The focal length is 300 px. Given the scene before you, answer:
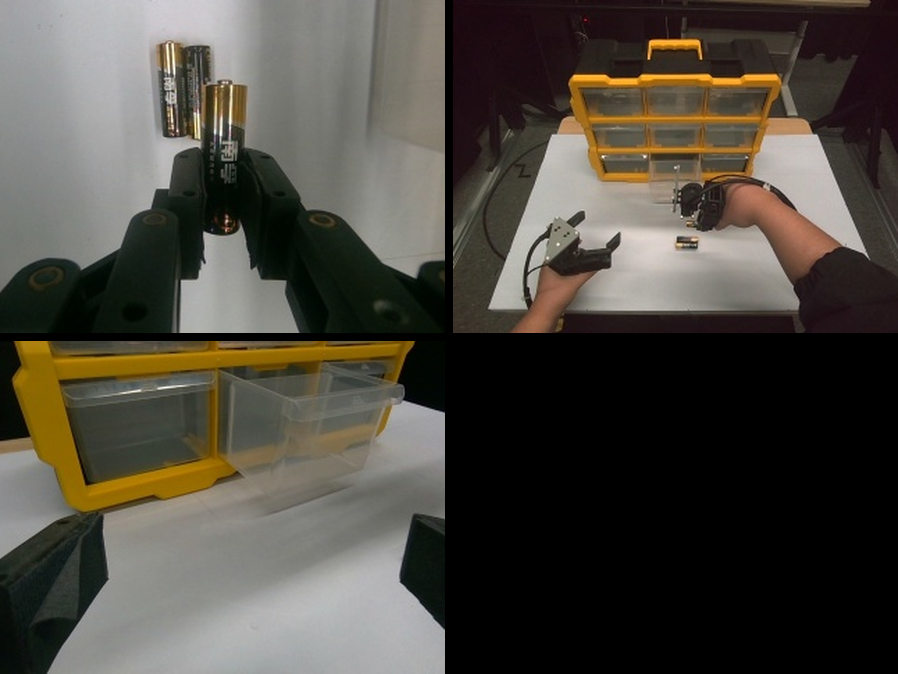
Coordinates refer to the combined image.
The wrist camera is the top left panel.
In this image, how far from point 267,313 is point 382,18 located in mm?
202

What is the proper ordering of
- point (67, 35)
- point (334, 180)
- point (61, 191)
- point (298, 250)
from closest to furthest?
point (298, 250) < point (67, 35) < point (61, 191) < point (334, 180)

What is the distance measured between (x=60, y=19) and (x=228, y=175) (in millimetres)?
131

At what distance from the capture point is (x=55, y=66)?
15.5 cm

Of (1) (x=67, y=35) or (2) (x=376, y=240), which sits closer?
(1) (x=67, y=35)

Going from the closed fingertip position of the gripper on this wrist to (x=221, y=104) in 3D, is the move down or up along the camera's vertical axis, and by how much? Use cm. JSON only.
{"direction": "up", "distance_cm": 2.4}

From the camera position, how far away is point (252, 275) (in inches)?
8.24

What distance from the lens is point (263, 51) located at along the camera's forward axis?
172 millimetres

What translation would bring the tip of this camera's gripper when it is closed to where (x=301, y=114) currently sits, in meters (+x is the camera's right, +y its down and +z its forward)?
(0.047, -0.038, 0.072)

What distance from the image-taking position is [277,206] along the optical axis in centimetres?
7.4

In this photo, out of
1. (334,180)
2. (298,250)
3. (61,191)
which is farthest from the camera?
(334,180)

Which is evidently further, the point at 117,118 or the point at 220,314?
the point at 220,314

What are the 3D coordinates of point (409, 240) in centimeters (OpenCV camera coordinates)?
(12.8, 5.1, 21.9)

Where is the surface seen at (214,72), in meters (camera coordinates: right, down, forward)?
(-0.005, -0.053, 0.170)

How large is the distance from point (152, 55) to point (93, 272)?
132 millimetres

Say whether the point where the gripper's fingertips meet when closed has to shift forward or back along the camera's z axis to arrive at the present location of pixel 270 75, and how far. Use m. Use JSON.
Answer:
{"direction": "forward", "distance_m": 0.063}

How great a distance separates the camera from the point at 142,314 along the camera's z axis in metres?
0.047

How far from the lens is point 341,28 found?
0.575ft

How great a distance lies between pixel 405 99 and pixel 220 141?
0.155 metres

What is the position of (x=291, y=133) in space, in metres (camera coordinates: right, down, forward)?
(0.041, -0.020, 0.187)

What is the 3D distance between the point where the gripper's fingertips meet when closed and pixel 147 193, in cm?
8.3

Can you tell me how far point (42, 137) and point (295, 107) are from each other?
14.8 cm

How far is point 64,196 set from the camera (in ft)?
0.572

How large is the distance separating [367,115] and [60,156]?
18.5cm

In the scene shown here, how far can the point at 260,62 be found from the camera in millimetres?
173

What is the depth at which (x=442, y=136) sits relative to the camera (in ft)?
0.660

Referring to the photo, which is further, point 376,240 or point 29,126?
point 376,240
